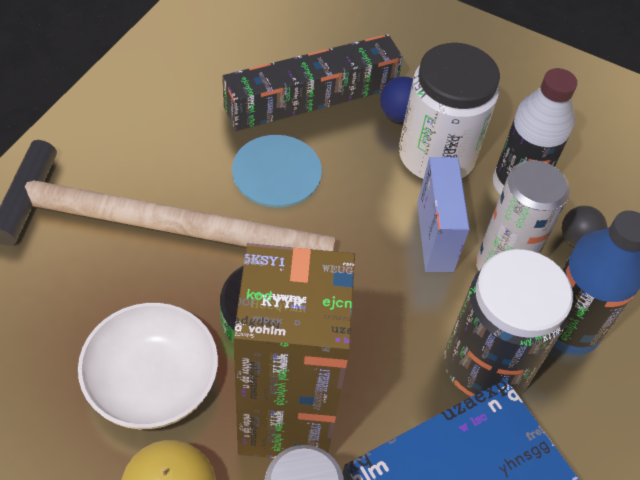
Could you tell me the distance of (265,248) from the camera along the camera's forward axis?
0.584m

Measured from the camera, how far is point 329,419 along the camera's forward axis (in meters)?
0.642

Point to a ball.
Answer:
(396, 98)

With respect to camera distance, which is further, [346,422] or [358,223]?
[358,223]

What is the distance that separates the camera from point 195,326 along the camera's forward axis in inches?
29.69

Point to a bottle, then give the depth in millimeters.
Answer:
(539, 125), 797 millimeters

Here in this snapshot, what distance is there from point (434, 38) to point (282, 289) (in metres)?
0.545

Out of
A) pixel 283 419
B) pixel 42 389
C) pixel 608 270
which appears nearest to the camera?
pixel 283 419

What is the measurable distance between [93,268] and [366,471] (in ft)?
1.079

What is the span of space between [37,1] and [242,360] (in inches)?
73.50

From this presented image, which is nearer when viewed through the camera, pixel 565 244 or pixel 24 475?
pixel 24 475

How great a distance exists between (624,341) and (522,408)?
17.4 cm

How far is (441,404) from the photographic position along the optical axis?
29.73 inches

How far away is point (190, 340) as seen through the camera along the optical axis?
2.493 feet

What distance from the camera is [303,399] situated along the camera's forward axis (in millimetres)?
616

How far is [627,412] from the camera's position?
0.762 meters

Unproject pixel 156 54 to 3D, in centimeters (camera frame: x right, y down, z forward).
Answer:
(-18.3, -20.8, 97.0)

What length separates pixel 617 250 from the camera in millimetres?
684

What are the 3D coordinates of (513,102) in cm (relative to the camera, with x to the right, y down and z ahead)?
(21.5, -15.3, 96.4)
